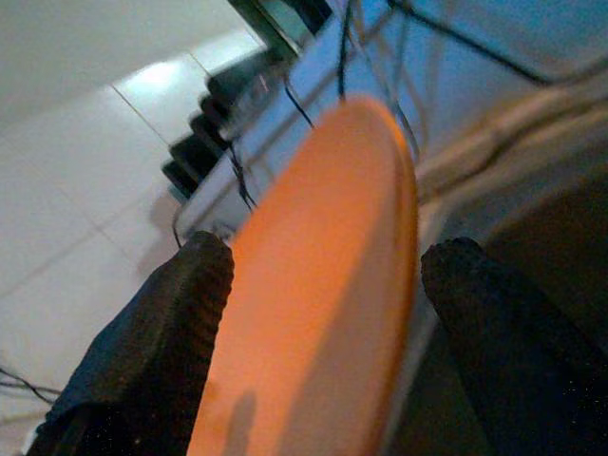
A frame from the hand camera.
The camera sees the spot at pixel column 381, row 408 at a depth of 9 cm.
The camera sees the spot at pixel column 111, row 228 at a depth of 85 cm.
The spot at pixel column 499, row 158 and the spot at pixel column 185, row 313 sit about 40 cm from each other.
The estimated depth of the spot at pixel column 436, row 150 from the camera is 43 cm.
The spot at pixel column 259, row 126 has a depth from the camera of 55 cm.
